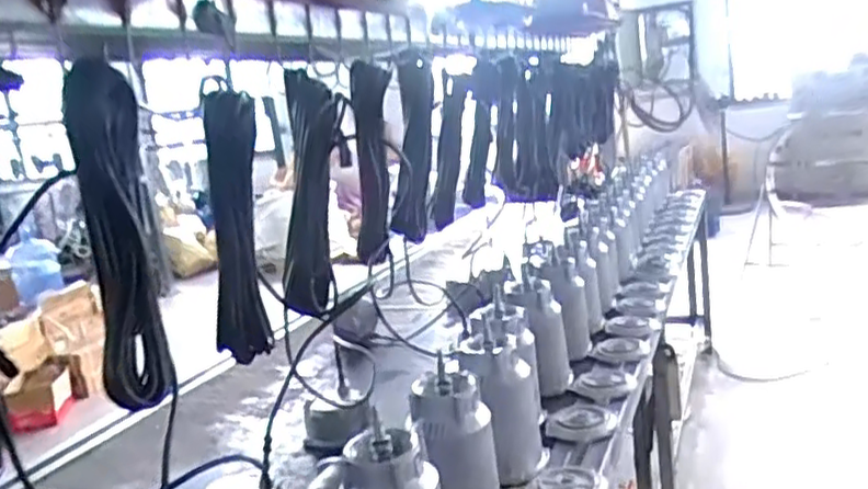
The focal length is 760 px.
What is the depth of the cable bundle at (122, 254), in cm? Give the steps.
Endpoints: (91, 56), (146, 409)
True size ~ 36.4 cm
Apparent size = sqrt((146 - 91)**2 + (409 - 56)**2) = 357 px
Depth = focal length * true size / apparent size = 760 * 36.4 / 357 = 77.5 cm
